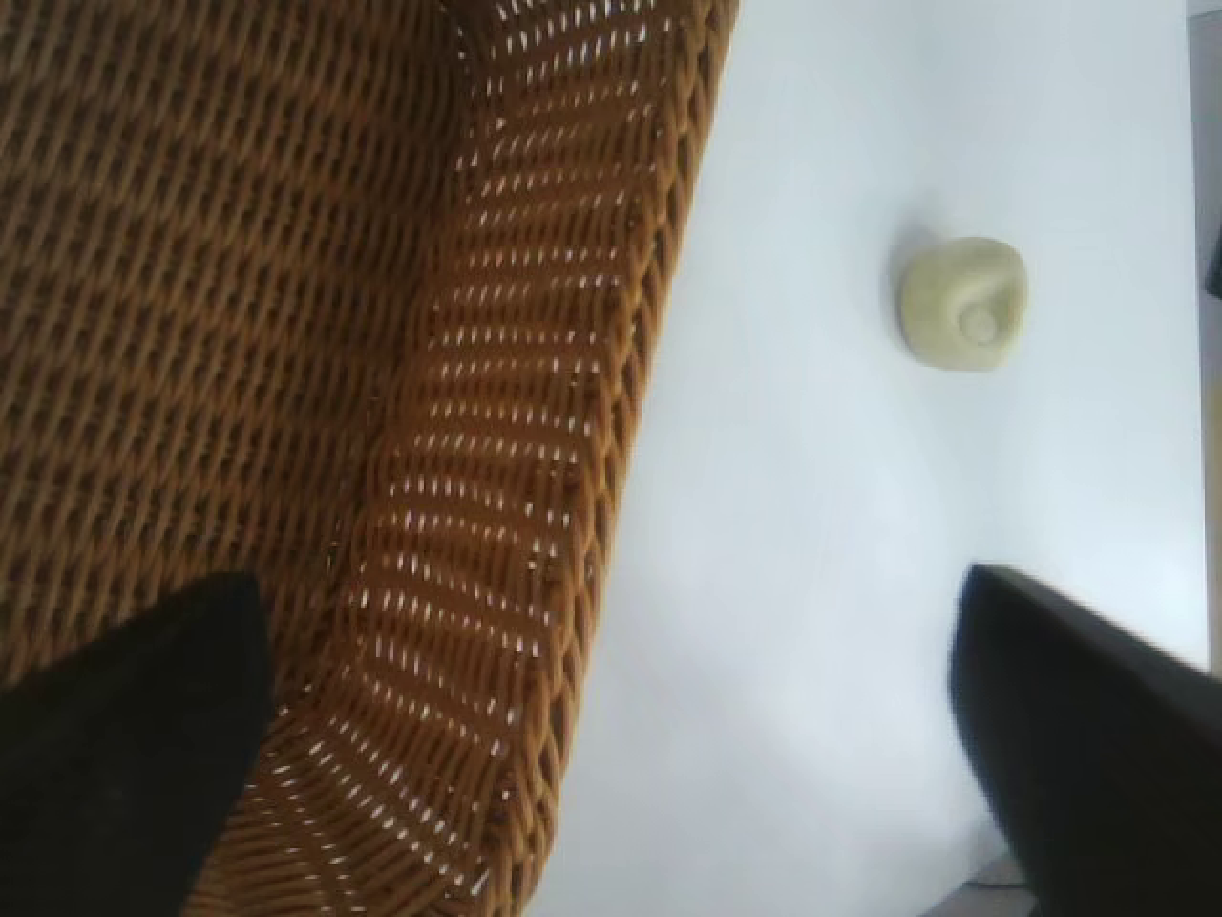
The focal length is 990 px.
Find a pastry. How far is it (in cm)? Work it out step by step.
Location: (965, 298)
Endpoints: (961, 237), (961, 371)
Size in the image = 371 - 237 = 134 px
Real size ≈ 6.1 cm
Distance = focal length × real size / size in the image = 990 × 6.1 / 134 = 45.1 cm
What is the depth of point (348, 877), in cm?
23.3
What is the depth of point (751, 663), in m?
0.416
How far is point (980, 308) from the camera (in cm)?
44.6
